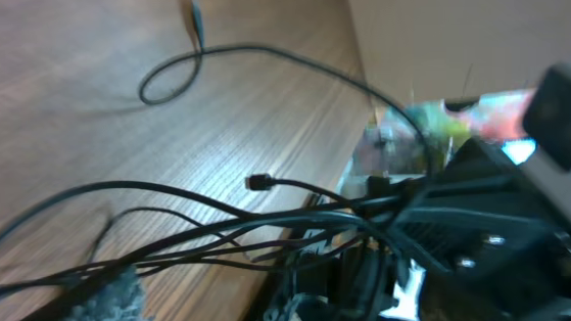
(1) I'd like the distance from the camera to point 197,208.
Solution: about 37.5 cm
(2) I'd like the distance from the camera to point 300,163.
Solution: about 57.2 cm
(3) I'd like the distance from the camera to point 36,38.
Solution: about 24.4 cm
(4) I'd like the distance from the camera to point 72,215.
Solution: about 26.2 cm
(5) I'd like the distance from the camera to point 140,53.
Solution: about 31.6 cm
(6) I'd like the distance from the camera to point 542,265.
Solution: about 17.0 cm
